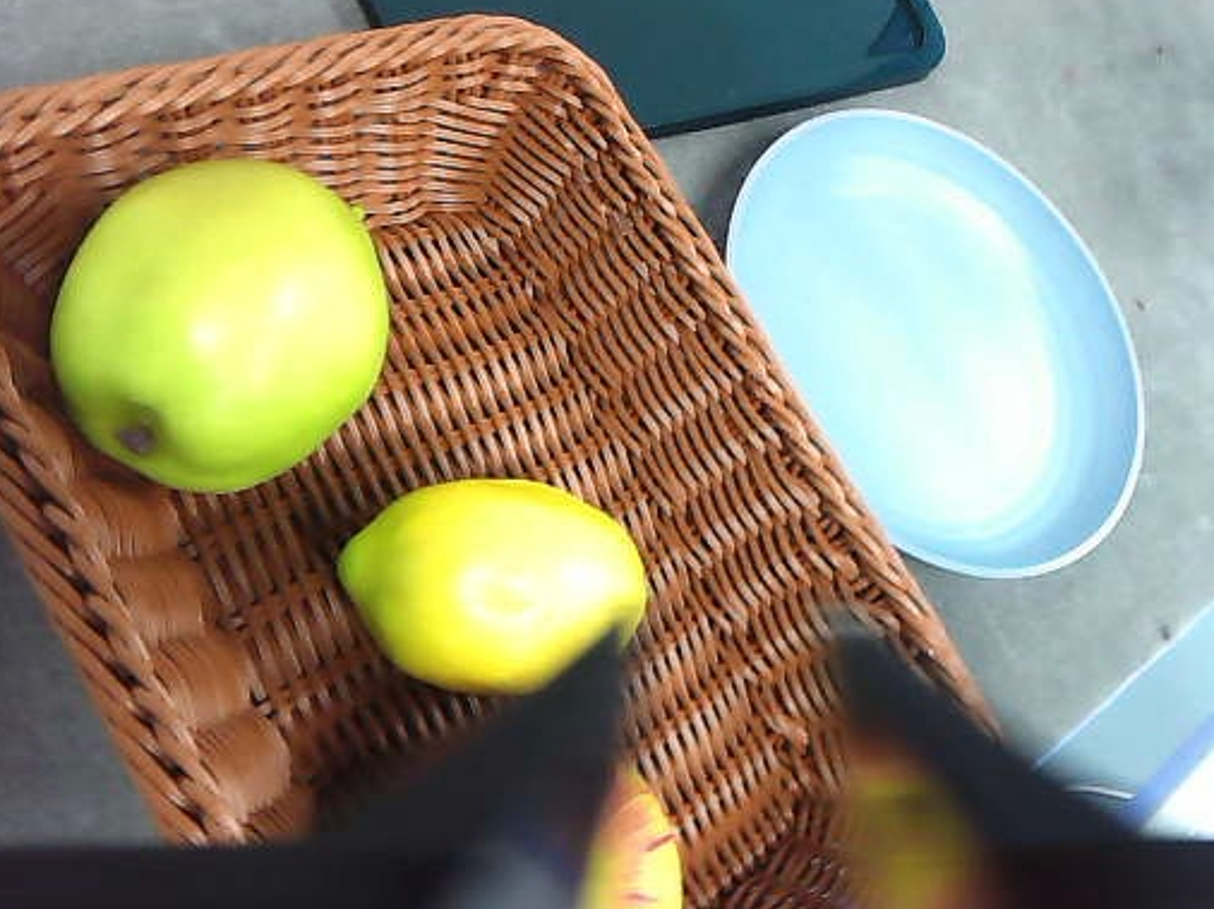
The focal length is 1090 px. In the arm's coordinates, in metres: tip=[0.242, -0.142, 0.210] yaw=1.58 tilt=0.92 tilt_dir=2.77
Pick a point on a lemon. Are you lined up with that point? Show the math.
Lemon: pixel (483, 579)
Spot straight below the gripper: (408, 820)
Gap right in the picture ~ -0.002 m
Gap up in the picture ~ 0.047 m
Picture right, in the arm's axes = (cos(yaw), sin(yaw)) = (cos(1.58), sin(1.58)) = (-0.009, 1.000)
Picture up, in the arm's axes = (-sin(yaw), cos(yaw)) = (-1.000, -0.009)
Move = gap right * picture right + gap up * picture up = -0.002 * (-0.009, 1.000) + 0.047 * (-1.000, -0.009) = (-0.047, -0.002) m
Goal = tip + move = (0.242, -0.142) + (-0.047, -0.002) = (0.195, -0.144) m
Length of the move = sqrt((-0.047)**2 + (-0.002)**2) = 0.047 m
Lined up (within 0.02 m)? 0.047 >= 0.02, so no
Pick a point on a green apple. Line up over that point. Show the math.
Green apple: pixel (221, 308)
Spot straight below the gripper: (408, 820)
Gap right in the picture ~ -0.069 m
Gap up in the picture ~ 0.095 m
Picture right, in the arm's axes = (cos(yaw), sin(yaw)) = (cos(1.58), sin(1.58)) = (-0.009, 1.000)
Picture up, in the arm's axes = (-sin(yaw), cos(yaw)) = (-1.000, -0.009)
Move = gap right * picture right + gap up * picture up = -0.069 * (-0.009, 1.000) + 0.095 * (-1.000, -0.009) = (-0.094, -0.070) m
Goal = tip + move = (0.242, -0.142) + (-0.094, -0.070) = (0.148, -0.212) m
Length of the move = sqrt((-0.094)**2 + (-0.070)**2) = 0.117 m
Lined up before the move (within 0.02 m)? 0.117 >= 0.02, so no
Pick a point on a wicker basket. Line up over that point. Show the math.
Wicker basket: pixel (579, 348)
Spot straight below the gripper: (408, 820)
Gap right in the picture ~ 0.033 m
Gap up in the picture ~ 0.146 m
Picture right, in the arm's axes = (cos(yaw), sin(yaw)) = (cos(1.58), sin(1.58)) = (-0.009, 1.000)
Picture up, in the arm's axes = (-sin(yaw), cos(yaw)) = (-1.000, -0.009)
Move = gap right * picture right + gap up * picture up = 0.033 * (-0.009, 1.000) + 0.146 * (-1.000, -0.009) = (-0.146, 0.032) m
Goal = tip + move = (0.242, -0.142) + (-0.146, 0.032) = (0.096, -0.110) m
Length of the move = sqrt((-0.146)**2 + 0.032**2) = 0.149 m
Lined up before the move (within 0.02 m)? 0.149 >= 0.02, so no
